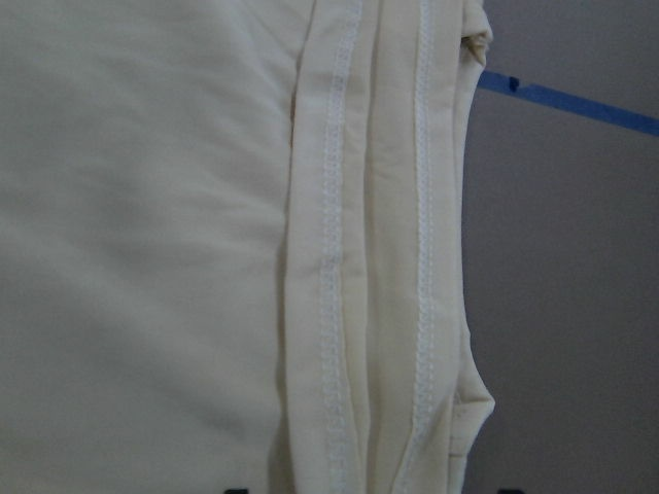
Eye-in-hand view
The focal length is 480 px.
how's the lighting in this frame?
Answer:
Dim, a bit underexposed
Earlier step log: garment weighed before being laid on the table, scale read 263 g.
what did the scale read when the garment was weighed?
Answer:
The scale read 263 g.
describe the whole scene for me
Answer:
A cream-coloured piece of fabric, probably a garment, lies on a plain grey surface with its stitched edges running side by side. A strip of blue tape with a dark mark on it is stuck to the surface at the upper right.
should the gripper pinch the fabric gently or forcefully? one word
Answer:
Gently
What's the depth to the point at 425,371? Use mm. Number only.
Answer:
177
Distance from the stacked hems at 370,256 to the point at 536,471? Use mm. Number only.
Answer:
104
depth of the stacked hems at 370,256
Use mm. Number only.
Answer:
184
